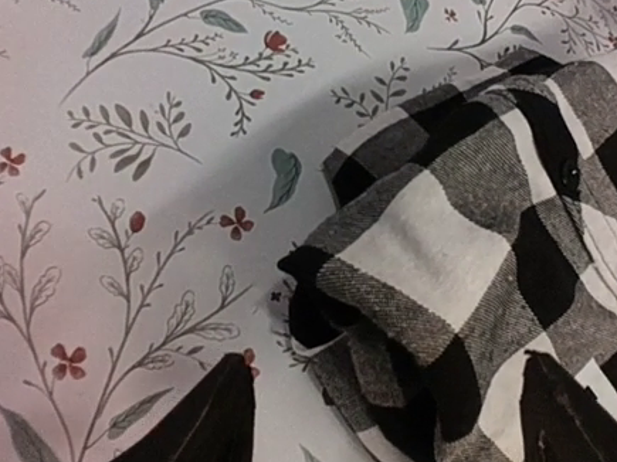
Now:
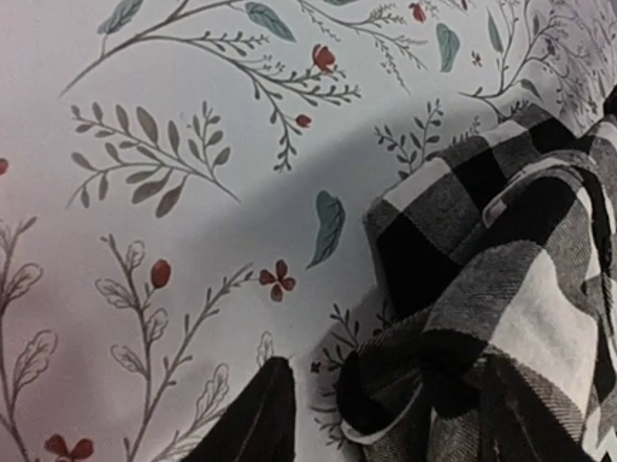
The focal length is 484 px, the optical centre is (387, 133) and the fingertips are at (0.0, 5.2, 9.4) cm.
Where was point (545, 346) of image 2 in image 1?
[408, 259]
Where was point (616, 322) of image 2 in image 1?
[596, 249]
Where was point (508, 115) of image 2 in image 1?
[493, 61]
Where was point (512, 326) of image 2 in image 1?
[372, 241]
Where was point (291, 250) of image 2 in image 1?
[249, 197]
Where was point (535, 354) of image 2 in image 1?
[389, 265]
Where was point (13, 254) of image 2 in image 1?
[30, 215]
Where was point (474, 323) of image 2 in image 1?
[333, 239]
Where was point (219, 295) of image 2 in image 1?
[185, 236]
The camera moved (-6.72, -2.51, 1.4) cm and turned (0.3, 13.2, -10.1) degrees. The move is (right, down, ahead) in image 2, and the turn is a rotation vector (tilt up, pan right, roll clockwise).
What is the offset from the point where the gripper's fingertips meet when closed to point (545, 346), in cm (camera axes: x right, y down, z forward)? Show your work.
Match in image 1: (408, 259)
Lens distortion: significant, but it mostly cancels in the depth
Without the rotation = (408, 259) rotated by (-0.3, -13.2, 10.1) degrees = (272, 256)
Disparity in x = 272 - 545 = -273 px
Pixels from centre = 272 - 387 = -115 px
Depth = (focal length * move right - pixels from centre * move ahead) / disparity = (484 * (-6.72) - (-115) * 1.4) / (-273) = (-3252.48 - (-161)) / (-273) = -3091.48 / (-273) = 11.3 cm
Right of the camera ≈ 4.1 cm
Down from the camera ≈ 5.5 cm
From the fingertips = (right, down, depth) - fingertips = (4.1, 5.5, 11.3) - (0.0, 5.2, 9.4) = (4.1, 0.3, 1.9) cm
Is that point where the fingertips would close? no
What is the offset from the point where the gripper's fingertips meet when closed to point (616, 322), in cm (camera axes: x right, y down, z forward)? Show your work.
Match in image 1: (596, 249)
Lens distortion: too large to triangulate
Estimated depth ≈ 18.2 cm
Right of the camera ≈ 9.9 cm
Down from the camera ≈ 8.1 cm
From the fingertips = (right, down, depth) - fingertips = (9.9, 8.1, 18.2) - (0.0, 5.2, 9.4) = (9.9, 2.9, 8.8) cm
Is that point where the fingertips would close? no
